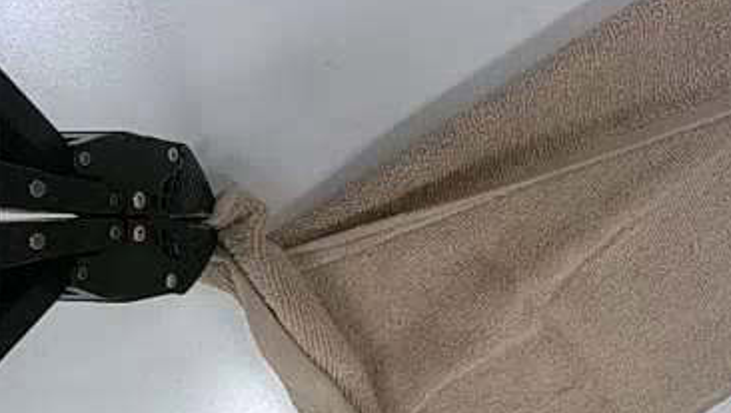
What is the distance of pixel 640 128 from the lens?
24.1 cm

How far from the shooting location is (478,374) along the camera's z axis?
0.272 meters

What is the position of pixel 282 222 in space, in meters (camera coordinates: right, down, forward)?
(-0.049, 0.010, 0.256)

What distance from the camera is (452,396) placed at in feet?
0.905

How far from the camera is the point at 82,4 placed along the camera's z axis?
21.6 centimetres

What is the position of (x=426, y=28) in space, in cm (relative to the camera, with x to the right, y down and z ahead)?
(3.3, -9.8, 24.0)

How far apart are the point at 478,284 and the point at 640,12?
175mm

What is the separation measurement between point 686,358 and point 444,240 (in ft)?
0.612

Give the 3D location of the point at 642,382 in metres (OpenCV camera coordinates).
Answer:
(0.183, 0.116, 0.285)

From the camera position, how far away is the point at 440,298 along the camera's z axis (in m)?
0.256

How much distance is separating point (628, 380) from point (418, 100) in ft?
0.749

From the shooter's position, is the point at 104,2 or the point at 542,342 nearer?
the point at 104,2

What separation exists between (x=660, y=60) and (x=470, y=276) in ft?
0.517

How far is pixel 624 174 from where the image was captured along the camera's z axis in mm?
243

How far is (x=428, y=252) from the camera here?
24.7 cm

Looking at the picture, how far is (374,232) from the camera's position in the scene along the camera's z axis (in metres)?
0.236

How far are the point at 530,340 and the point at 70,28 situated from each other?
12.15 inches

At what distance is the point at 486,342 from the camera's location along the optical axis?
251 mm

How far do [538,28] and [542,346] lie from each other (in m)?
0.189

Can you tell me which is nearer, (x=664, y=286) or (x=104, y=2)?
(x=104, y=2)
